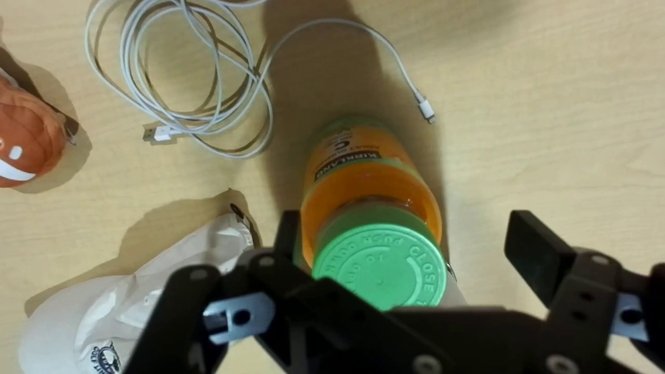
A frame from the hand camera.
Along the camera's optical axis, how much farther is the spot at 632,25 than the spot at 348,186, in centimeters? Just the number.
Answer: 10.1
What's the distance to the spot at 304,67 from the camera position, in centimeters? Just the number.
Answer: 33.2
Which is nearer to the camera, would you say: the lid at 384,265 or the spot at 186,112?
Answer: lid at 384,265
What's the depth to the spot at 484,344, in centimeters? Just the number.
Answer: 8.5
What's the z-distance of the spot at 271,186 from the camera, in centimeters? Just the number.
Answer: 37.5
